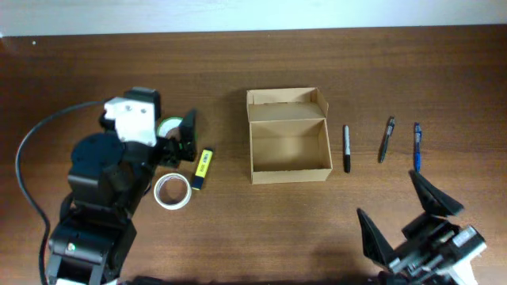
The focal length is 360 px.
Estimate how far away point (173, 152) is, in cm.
52.8
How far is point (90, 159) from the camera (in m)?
0.407
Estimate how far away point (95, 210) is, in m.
0.438
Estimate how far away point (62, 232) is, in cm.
42.3
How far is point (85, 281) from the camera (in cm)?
40.7
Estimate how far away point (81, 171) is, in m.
0.396
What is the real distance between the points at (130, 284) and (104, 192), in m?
0.380
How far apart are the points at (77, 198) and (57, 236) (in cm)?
4.9
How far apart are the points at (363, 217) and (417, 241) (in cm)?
7.8
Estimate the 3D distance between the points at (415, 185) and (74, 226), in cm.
46.9
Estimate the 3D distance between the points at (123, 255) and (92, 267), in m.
0.043
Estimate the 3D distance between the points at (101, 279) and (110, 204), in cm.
8.5
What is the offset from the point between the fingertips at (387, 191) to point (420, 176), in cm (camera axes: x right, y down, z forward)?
4.6, -2.2, -0.1
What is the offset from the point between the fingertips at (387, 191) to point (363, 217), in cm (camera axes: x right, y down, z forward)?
-3.9, 3.5, -1.2
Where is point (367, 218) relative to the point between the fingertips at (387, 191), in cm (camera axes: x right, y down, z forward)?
-3.6, 3.4, -2.0
